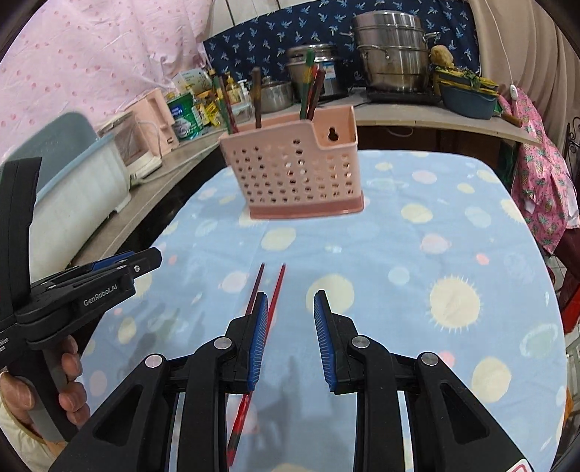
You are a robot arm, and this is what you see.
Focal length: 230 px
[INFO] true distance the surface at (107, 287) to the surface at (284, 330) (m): 0.17
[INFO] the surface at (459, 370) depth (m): 0.14
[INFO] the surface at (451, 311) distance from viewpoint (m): 0.18
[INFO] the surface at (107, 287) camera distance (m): 0.10
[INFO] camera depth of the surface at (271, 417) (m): 0.16
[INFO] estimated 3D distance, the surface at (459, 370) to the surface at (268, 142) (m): 0.33
